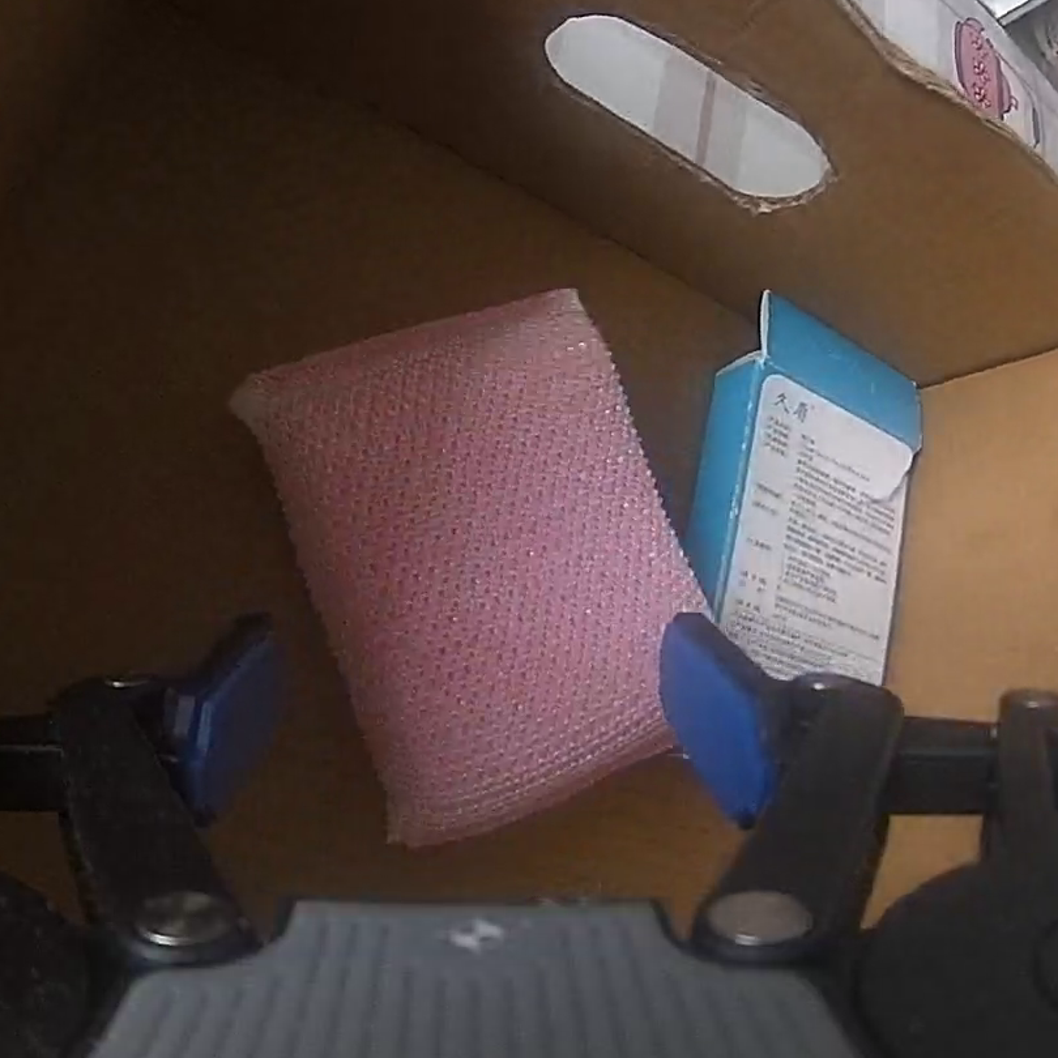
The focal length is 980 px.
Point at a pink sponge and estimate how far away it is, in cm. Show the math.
Position in the image: (496, 574)
Edges: (403, 331), (574, 790)
Size in pixels = √((574 - 403)² + (790 - 331)²) = 490 px
Real size ≈ 10.4 cm
Depth = focal length · real size / size in pixels = 980 · 10.4 / 490 = 20.8 cm
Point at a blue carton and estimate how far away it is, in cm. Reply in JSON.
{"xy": [815, 426], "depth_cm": 26.4}
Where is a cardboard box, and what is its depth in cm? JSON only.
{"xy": [176, 90], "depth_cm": 21.2}
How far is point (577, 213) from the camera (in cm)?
25.6
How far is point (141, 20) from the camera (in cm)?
21.0
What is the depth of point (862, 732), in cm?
8.5
